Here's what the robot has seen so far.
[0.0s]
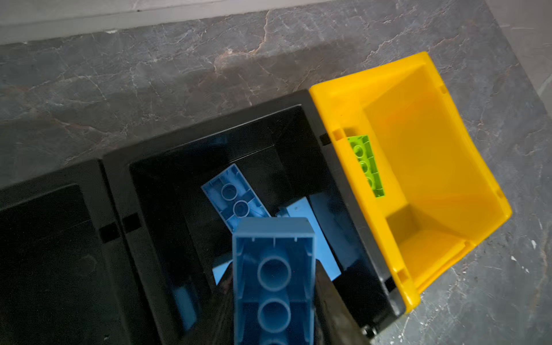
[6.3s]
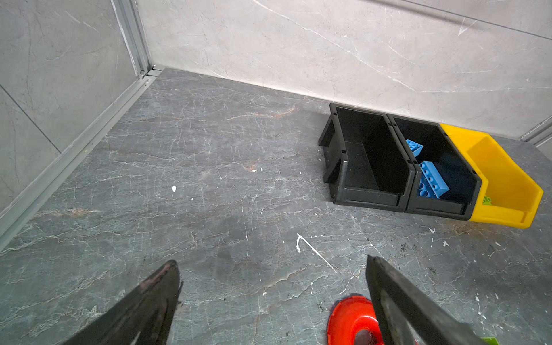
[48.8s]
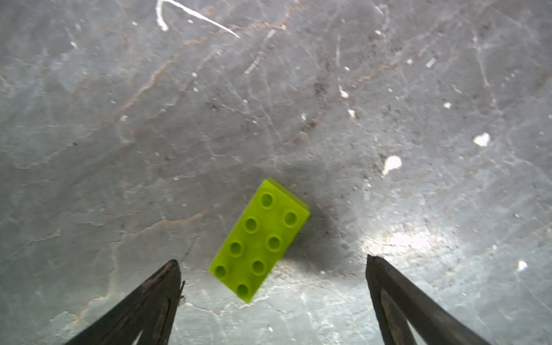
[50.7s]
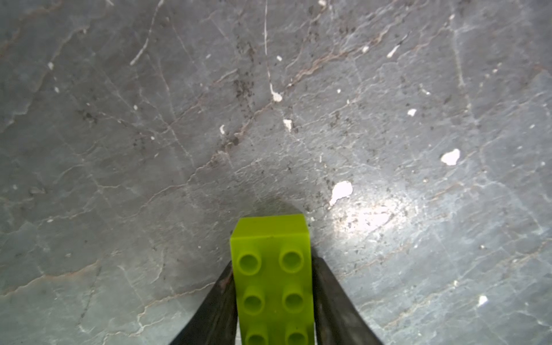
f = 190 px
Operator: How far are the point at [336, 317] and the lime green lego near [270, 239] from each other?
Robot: Around 1.2 inches.
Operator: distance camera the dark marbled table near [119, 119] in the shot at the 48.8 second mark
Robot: That's 5.7 inches.
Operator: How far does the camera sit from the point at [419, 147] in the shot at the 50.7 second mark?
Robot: Looks like 3.5 inches.
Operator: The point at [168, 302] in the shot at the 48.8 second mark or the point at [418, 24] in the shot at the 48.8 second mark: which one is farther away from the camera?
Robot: The point at [418, 24] in the shot at the 48.8 second mark is deeper.
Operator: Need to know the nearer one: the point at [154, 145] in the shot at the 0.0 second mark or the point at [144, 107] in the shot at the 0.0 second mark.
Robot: The point at [154, 145] in the shot at the 0.0 second mark is closer.
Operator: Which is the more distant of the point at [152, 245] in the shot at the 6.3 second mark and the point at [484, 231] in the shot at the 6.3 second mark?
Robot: It's the point at [484, 231] in the shot at the 6.3 second mark.
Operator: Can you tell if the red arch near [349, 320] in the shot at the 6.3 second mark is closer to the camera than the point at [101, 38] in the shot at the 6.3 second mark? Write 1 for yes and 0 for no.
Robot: 1
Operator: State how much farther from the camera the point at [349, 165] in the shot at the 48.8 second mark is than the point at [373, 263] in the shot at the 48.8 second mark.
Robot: Approximately 1.3 inches.
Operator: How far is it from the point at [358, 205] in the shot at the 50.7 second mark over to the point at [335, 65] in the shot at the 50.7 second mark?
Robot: Estimated: 2.4 inches.
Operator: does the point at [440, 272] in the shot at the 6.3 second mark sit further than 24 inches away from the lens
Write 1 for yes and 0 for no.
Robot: 0
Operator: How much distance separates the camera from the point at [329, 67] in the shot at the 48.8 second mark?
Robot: It's about 4.9 inches away.
